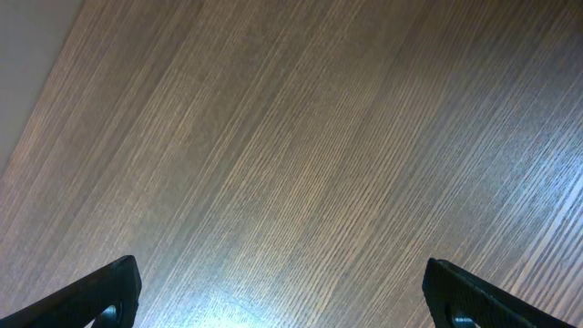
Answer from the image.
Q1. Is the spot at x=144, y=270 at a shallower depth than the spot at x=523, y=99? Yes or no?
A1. No.

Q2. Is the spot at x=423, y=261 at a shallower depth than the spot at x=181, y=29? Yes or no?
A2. Yes.

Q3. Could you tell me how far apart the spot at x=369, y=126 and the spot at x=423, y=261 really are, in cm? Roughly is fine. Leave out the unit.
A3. 13

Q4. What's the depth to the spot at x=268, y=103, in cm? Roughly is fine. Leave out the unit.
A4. 29

